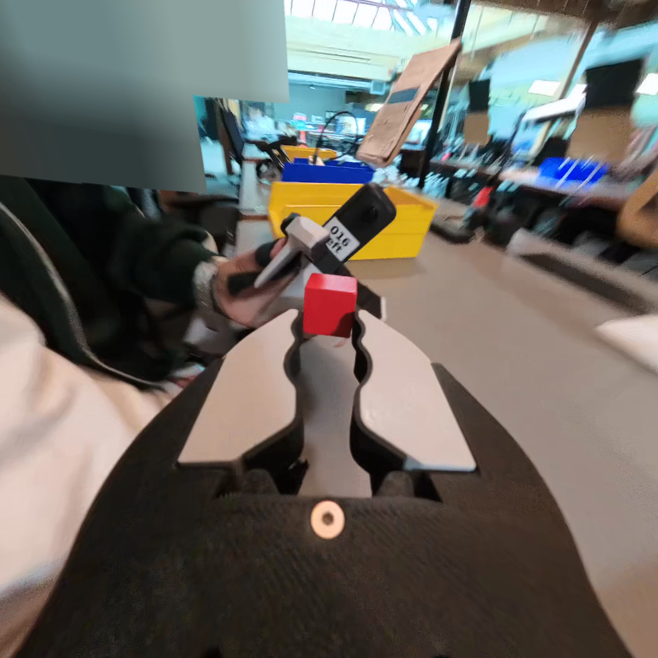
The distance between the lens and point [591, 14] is 4.83 m.
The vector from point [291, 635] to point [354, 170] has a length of 0.96 m.
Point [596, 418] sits 0.26 m from the camera.
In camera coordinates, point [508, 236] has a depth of 0.65 m.
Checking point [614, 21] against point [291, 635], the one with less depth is point [291, 635].
